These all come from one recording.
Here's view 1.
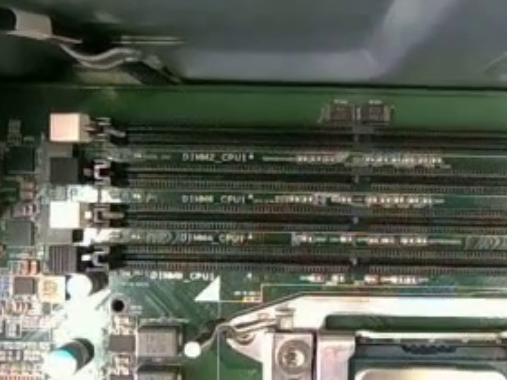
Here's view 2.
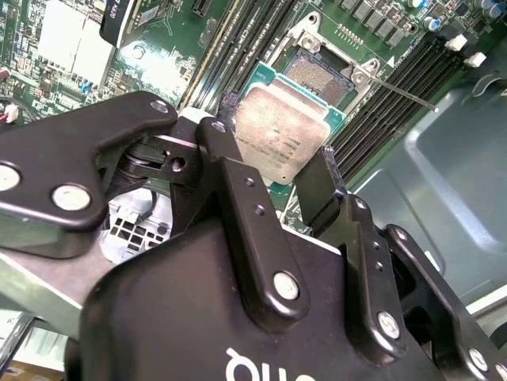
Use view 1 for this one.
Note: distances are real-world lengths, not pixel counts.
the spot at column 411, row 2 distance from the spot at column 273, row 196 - 7.1 centimeters
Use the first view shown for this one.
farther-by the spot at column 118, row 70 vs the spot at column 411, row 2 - 5.6 centimeters
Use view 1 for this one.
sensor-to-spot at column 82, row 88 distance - 18.8 centimeters
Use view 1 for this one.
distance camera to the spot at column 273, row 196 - 18.5 centimeters
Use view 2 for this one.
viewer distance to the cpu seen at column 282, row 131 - 14.5 centimeters
